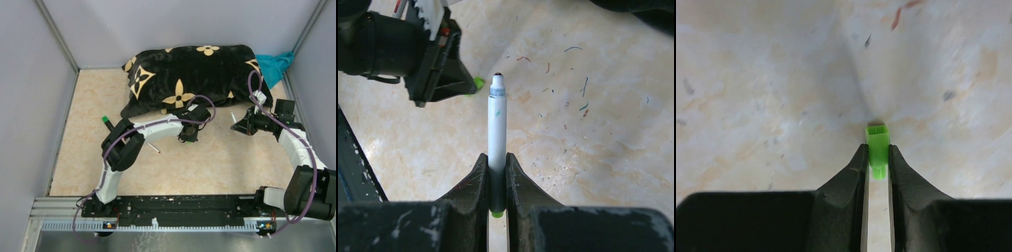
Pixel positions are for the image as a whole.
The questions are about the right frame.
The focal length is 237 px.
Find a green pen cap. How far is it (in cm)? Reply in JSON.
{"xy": [877, 139], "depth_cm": 14.1}
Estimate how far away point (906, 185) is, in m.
0.084
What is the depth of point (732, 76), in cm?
13.6
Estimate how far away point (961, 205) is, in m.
0.034
